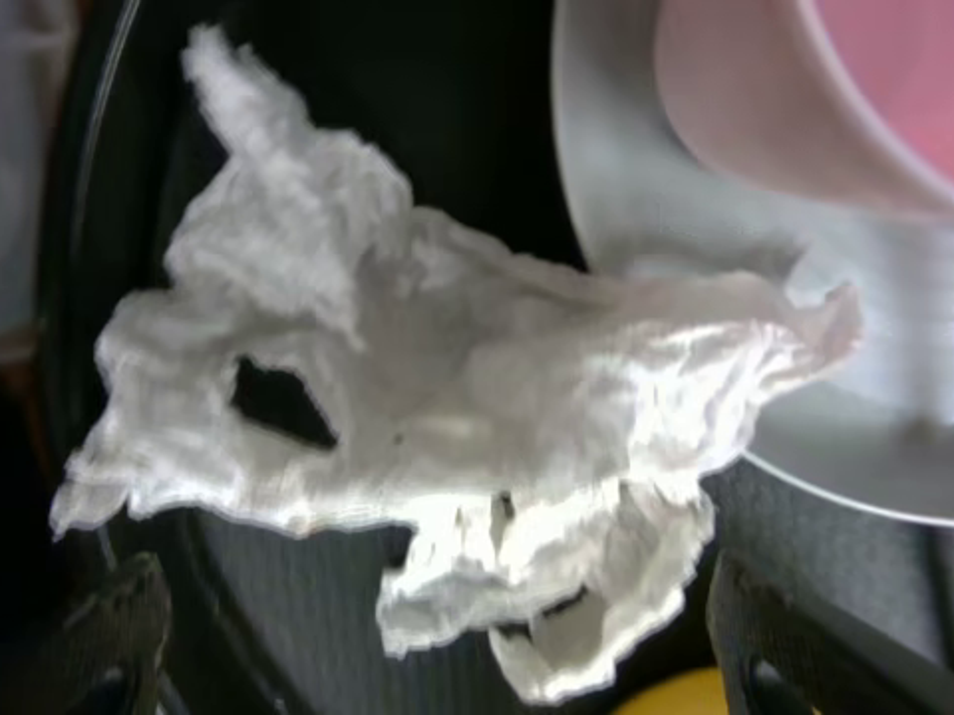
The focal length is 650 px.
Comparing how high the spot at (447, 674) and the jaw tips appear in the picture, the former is lower.
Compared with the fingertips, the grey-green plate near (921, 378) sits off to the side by 11 cm to the right.
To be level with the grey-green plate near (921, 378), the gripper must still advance 6 cm.
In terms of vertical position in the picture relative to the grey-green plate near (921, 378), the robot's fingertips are further down.
